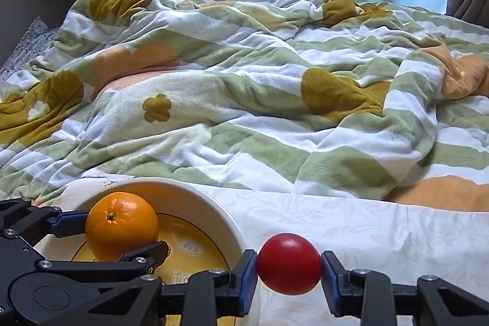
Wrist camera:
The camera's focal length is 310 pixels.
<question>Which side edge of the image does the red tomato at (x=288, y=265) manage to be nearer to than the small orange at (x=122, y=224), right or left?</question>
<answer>right</answer>
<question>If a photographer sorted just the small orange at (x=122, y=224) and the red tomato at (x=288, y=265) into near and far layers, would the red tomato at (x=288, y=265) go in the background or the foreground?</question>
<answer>the foreground</answer>
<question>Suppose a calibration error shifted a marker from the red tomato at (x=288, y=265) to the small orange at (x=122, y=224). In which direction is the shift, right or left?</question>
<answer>left</answer>
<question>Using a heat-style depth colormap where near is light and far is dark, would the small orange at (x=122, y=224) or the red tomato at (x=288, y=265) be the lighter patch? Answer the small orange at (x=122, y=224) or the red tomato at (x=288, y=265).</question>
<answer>the red tomato</answer>
